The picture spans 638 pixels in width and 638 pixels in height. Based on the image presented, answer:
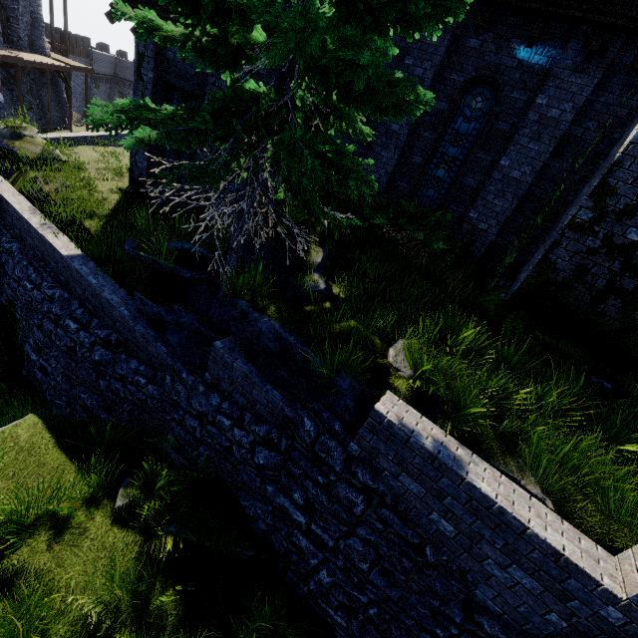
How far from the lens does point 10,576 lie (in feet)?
14.2

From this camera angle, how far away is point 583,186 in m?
8.10

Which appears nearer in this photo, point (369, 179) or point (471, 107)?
point (369, 179)

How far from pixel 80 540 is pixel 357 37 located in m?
7.64

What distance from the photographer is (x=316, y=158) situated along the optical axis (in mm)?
4520

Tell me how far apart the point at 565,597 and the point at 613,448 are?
7.11 ft

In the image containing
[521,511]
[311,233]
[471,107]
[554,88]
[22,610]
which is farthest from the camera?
[471,107]

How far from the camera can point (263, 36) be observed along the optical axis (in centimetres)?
459

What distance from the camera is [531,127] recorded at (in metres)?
8.24

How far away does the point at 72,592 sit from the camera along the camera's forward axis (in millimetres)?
4371

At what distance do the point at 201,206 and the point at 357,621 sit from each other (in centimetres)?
1142

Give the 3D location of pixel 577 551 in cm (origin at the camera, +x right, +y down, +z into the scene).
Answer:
(279, 251, 345)

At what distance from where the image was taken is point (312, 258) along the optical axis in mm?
6707

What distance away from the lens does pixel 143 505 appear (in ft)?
17.6

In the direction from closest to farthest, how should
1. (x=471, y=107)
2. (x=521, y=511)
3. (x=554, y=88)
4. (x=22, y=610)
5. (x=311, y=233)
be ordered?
1. (x=521, y=511)
2. (x=22, y=610)
3. (x=311, y=233)
4. (x=554, y=88)
5. (x=471, y=107)

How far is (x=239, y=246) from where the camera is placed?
621 cm

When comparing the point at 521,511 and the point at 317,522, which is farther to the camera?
the point at 317,522

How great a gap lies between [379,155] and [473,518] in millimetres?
10275

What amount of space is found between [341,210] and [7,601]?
10.6m

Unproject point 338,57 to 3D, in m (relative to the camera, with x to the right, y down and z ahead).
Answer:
(0.22, -2.90, 3.53)

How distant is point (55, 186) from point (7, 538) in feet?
38.6

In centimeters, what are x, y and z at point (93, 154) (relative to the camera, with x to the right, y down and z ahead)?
(-1160, -848, 1639)

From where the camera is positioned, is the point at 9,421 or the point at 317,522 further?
the point at 9,421
